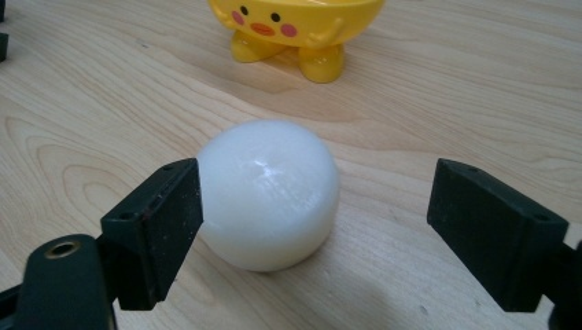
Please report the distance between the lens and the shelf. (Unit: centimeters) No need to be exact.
no shelf in this image
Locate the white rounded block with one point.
[269, 191]
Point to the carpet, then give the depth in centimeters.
not in this picture
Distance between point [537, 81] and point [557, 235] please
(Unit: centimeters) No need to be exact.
around 19 centimeters
